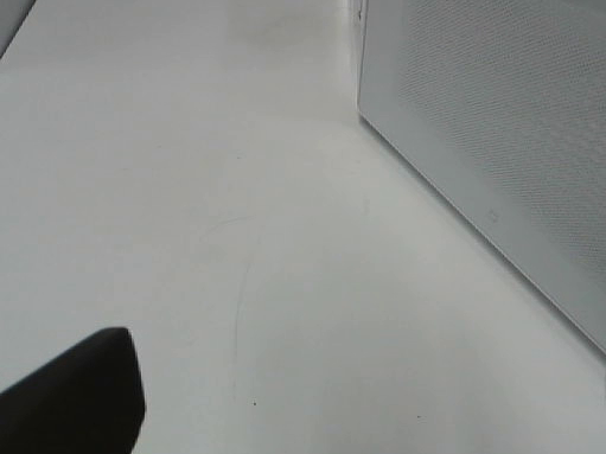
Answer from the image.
1. Give the lateral move that would center the gripper on the white microwave at (575, 104). (Unit: meters)
0.115 m to the right
2. Based on the hand-eye camera, up or down to aim at the white microwave at (575, 104)?
up
3. Distance from the jaw tips to the white microwave at (575, 104) along the approach axis, in meters?
0.232 m
